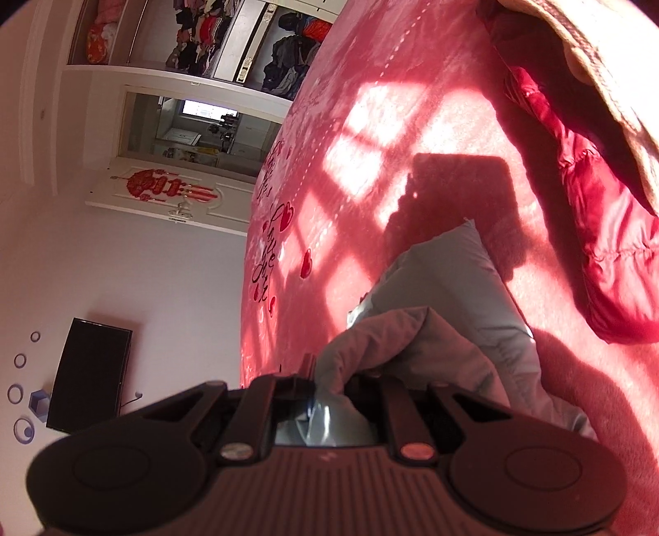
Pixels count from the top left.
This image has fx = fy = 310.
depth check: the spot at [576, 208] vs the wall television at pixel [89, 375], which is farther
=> The wall television at pixel [89, 375] is deeper.
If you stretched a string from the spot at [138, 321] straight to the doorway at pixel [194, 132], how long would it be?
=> Roughly 129.5 inches.
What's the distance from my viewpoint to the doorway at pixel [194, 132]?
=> 145.0 inches, roughly.
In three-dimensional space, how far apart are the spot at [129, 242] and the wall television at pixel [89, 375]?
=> ~42.9 inches
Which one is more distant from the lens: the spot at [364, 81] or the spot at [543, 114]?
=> The spot at [364, 81] is deeper.
